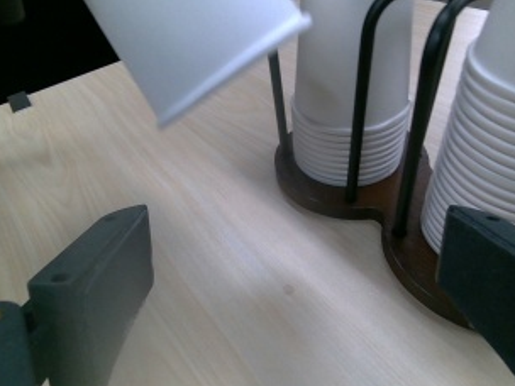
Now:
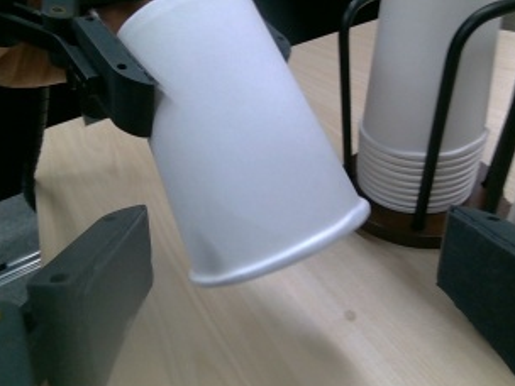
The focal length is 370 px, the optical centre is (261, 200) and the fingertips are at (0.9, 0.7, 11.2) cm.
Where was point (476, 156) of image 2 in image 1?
[401, 128]
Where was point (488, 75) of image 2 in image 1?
[407, 45]
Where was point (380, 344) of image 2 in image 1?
[316, 314]
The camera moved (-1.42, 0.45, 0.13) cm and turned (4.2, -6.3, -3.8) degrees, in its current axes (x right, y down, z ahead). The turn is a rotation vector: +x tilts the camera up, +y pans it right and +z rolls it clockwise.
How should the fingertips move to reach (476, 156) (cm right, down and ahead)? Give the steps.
Match in image 1: (401, 128)
Lens distortion: small, but the parallax is too slight for a reliable depth
Depth ≈ 21.1 cm
Right of the camera ≈ 12.4 cm
Down from the camera ≈ -2.6 cm
From the fingertips = (right, down, depth) − fingertips = (12.4, -2.6, 21.1) − (0.9, 0.7, 11.2) = (11.5, -3.3, 9.9) cm
Would the fingertips close on that exact spot? no
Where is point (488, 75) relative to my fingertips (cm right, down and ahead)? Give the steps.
Match in image 1: (407, 45)
Lens distortion: small, but the parallax is too slight for a reliable depth
Depth ≈ 18.8 cm
Right of the camera ≈ 11.7 cm
Down from the camera ≈ -6.5 cm
From the fingertips = (right, down, depth) − fingertips = (11.7, -6.5, 18.8) − (0.9, 0.7, 11.2) = (10.8, -7.2, 7.6) cm
Would the fingertips close on that exact spot? no
